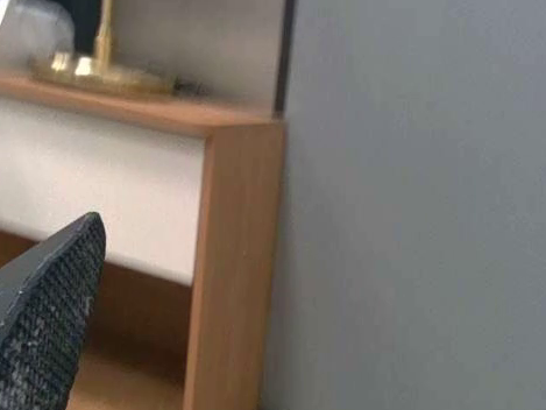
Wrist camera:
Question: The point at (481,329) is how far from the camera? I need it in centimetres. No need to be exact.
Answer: approximately 89 centimetres

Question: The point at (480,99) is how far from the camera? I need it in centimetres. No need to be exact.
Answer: approximately 87 centimetres

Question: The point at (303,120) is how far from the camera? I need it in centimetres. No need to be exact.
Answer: approximately 97 centimetres

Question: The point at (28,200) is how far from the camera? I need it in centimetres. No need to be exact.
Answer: approximately 81 centimetres

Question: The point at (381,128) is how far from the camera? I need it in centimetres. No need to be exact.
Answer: approximately 92 centimetres

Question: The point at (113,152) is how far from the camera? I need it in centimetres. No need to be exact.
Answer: approximately 76 centimetres

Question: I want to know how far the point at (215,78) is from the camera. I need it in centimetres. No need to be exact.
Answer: approximately 101 centimetres

